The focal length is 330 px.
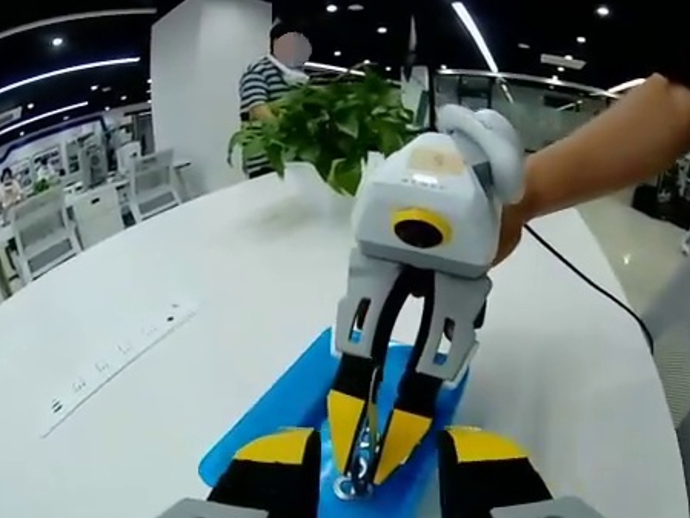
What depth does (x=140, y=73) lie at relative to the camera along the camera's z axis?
367.3 cm

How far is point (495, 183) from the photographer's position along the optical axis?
0.14 m

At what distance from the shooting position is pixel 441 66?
5.00 metres

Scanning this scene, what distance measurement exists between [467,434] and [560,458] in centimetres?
17.1

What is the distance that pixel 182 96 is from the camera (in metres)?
2.72

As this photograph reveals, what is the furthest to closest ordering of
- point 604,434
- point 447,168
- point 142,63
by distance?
point 142,63 > point 604,434 > point 447,168

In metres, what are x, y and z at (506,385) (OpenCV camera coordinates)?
(0.146, 0.114, 0.254)

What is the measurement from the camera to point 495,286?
16.30 inches

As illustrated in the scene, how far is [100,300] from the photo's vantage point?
44.1cm

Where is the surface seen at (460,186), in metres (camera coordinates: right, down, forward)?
(0.047, -0.030, 0.126)

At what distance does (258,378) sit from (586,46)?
19.255 ft

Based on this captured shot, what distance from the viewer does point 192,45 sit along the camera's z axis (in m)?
2.46

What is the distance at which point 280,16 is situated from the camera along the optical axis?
10.613 feet

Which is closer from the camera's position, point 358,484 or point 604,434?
point 358,484

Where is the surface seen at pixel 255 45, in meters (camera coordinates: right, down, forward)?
(-1.033, -2.360, 2.935)

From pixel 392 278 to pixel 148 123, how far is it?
5556 millimetres

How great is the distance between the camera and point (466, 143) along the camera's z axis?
14.2 cm

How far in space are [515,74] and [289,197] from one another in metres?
5.66

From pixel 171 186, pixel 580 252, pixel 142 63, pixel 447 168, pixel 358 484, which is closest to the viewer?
pixel 447 168

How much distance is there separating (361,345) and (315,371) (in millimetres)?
90

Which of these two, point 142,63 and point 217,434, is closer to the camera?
point 217,434

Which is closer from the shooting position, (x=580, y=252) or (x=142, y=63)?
(x=580, y=252)

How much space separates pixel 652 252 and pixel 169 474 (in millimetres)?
3881
